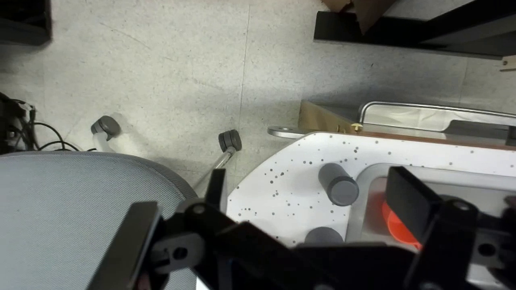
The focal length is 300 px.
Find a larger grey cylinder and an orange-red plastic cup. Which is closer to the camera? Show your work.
Larger grey cylinder: at (339, 184), depth ~ 25.3 cm
Orange-red plastic cup: at (402, 237), depth ~ 33.8 cm
Compare the depths: 25.3 < 33.8
Closer to the camera: larger grey cylinder
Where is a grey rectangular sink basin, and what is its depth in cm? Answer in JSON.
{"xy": [477, 182], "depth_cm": 30.1}
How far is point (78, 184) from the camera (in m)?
0.442
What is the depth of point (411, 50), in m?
0.789
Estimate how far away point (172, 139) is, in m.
0.904
